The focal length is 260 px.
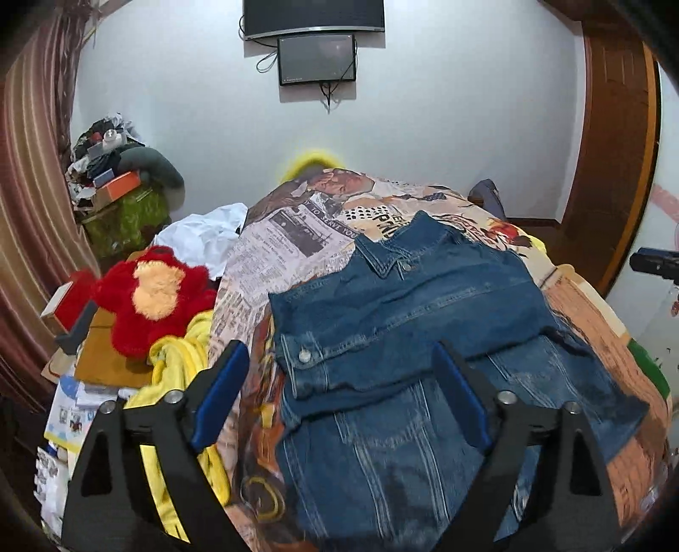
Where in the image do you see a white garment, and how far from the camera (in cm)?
(204, 237), 70.1 cm

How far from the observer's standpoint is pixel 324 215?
683 mm

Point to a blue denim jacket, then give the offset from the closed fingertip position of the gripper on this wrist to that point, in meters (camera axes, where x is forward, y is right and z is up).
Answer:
[408,322], offset (0.240, 0.099, -0.038)

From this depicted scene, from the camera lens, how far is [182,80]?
992 millimetres

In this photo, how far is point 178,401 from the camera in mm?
67

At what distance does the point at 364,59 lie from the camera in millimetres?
1074

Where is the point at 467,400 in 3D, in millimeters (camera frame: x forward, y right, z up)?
(76, 44, -44)

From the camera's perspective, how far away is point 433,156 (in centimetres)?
146.1

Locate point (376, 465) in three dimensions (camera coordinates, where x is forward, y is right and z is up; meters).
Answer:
(0.229, 0.039, -0.212)

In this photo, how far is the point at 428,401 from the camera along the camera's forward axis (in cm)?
27.9

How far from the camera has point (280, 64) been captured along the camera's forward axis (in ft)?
3.288

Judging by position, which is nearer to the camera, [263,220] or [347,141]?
[263,220]

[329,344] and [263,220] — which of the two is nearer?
[329,344]

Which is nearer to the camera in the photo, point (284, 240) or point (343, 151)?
point (284, 240)

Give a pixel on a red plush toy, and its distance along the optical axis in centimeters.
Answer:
(149,292), 42.6 centimeters

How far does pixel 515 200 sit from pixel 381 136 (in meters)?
1.200

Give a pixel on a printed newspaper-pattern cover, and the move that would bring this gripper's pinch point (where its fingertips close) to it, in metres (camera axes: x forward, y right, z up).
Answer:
[280, 250], offset (0.453, -0.137, 0.087)

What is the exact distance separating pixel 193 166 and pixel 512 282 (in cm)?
169.8

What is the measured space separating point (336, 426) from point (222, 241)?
52.4 cm

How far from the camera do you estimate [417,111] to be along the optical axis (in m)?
1.282

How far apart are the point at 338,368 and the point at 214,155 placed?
151.5 centimetres
